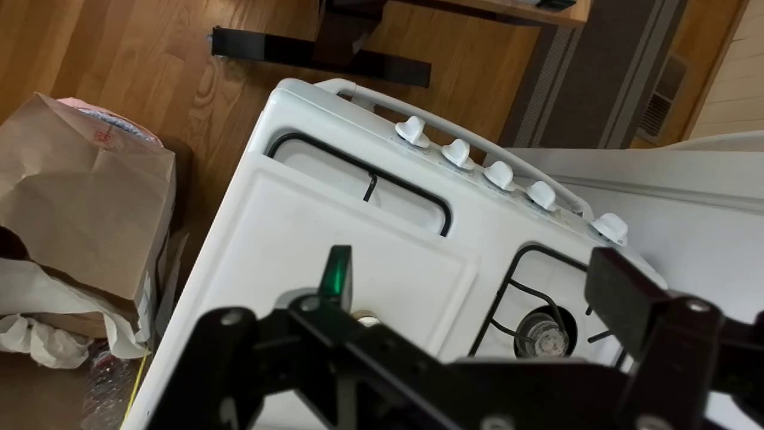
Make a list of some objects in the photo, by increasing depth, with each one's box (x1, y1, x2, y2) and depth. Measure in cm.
1. white cutting board: [197, 154, 478, 429], 45.4 cm
2. white gas stove: [125, 79, 666, 428], 51.2 cm
3. brown paper bag: [0, 94, 175, 325], 58.6 cm
4. dark striped rug: [499, 0, 686, 149], 136.4 cm
5. metal floor vent: [637, 55, 687, 144], 148.0 cm

